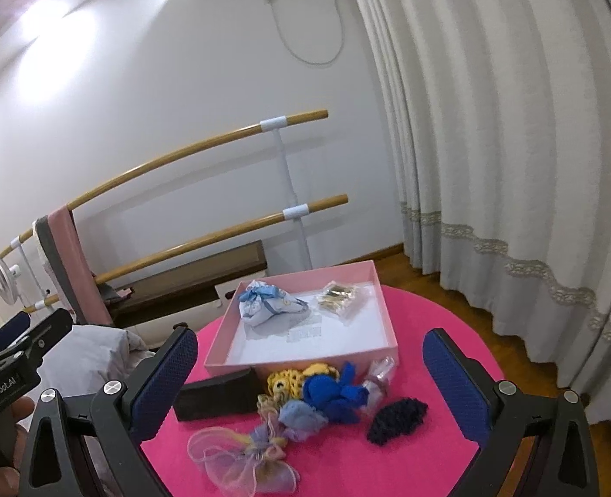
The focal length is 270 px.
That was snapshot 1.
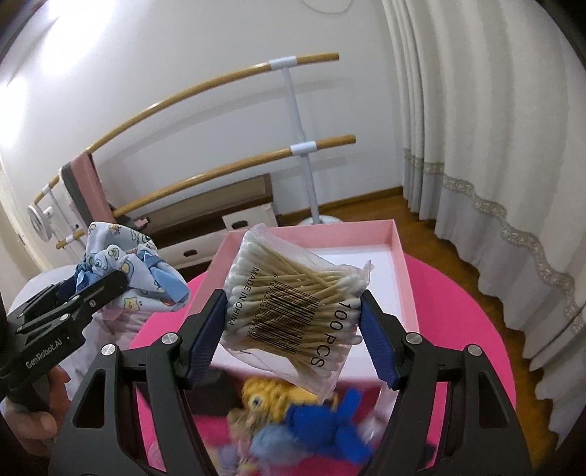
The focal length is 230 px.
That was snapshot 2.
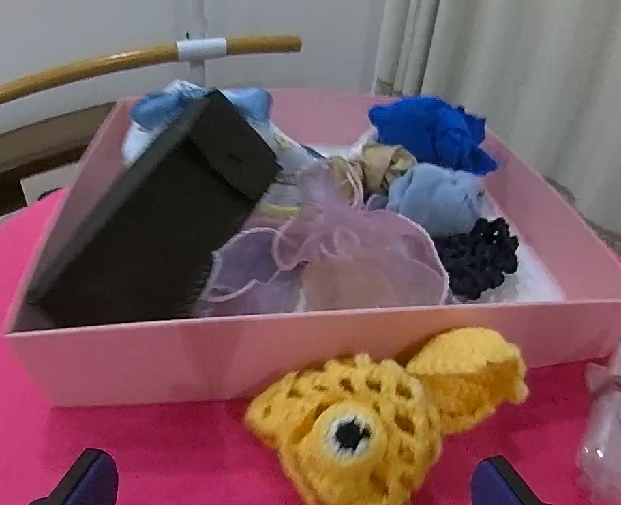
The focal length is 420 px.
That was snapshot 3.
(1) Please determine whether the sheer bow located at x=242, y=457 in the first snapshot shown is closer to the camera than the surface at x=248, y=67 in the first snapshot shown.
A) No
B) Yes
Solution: B)
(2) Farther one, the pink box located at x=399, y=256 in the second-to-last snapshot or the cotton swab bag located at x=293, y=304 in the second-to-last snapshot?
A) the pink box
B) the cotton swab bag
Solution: A)
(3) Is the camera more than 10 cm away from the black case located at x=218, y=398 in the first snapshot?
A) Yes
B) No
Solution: A)
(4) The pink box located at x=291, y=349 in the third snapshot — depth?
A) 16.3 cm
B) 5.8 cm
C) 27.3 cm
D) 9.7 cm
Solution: A)
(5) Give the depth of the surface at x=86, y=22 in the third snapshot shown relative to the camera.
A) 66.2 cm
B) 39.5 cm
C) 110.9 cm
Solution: C)
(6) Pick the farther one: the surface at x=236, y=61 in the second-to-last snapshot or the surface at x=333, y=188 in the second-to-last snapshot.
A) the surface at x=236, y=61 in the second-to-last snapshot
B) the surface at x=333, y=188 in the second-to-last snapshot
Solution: B)
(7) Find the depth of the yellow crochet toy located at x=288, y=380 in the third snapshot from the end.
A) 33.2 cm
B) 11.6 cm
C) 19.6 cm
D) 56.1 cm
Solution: A)
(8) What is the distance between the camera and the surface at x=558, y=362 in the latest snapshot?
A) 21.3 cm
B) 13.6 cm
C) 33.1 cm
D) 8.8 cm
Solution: A)
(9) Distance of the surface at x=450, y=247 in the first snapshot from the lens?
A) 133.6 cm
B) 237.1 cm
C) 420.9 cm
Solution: A)
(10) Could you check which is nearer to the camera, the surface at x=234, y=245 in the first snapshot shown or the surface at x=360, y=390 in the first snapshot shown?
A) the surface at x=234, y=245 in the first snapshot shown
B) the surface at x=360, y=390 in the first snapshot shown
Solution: B)
